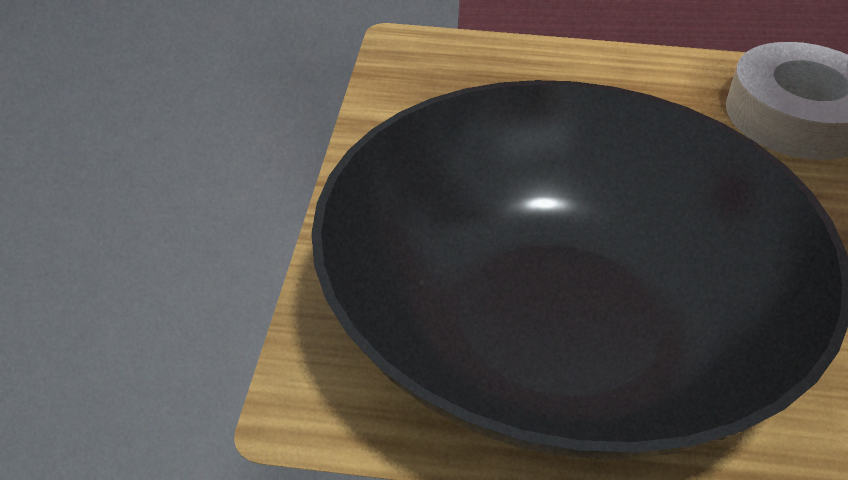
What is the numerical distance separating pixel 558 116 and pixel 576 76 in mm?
90

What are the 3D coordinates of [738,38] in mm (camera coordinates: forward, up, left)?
(696, 155, -242)

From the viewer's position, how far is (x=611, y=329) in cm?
30.6

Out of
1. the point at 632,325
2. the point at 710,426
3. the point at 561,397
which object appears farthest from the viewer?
the point at 632,325

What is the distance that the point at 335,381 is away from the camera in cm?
29.2

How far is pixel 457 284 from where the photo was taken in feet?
1.047

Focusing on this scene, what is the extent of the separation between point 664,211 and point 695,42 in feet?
1.345

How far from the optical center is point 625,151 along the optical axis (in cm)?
34.1

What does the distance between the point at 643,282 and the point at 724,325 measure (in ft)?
0.112

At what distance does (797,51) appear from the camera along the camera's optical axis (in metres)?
0.410

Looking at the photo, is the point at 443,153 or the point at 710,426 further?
the point at 443,153

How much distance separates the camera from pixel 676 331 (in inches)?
12.01

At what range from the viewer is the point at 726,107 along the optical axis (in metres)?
0.409

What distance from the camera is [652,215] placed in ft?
1.098

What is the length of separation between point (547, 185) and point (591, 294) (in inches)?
1.97

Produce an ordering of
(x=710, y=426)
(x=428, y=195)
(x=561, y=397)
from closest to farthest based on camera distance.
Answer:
(x=710, y=426), (x=561, y=397), (x=428, y=195)

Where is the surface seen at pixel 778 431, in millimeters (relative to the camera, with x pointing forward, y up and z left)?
(282, -60, -111)

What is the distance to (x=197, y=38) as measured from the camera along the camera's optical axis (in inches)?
81.08

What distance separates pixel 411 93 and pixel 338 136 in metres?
0.046

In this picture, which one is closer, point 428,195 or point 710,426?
point 710,426

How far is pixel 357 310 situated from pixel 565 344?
7.3 cm

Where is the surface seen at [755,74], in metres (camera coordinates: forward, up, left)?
(0.396, 0.072, -0.145)
